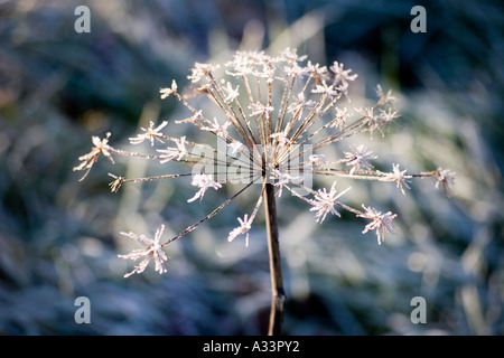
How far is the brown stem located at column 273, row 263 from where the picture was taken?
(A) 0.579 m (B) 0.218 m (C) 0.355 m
B

